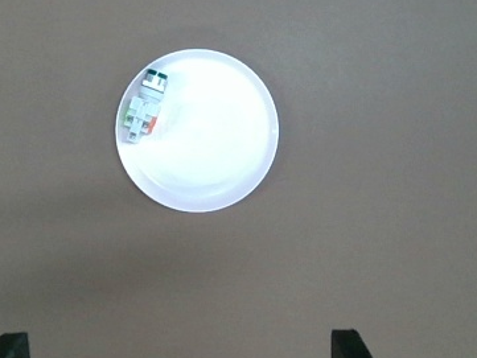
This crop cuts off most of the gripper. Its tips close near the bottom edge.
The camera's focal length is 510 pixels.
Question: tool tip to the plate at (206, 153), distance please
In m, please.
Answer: 0.437 meters.

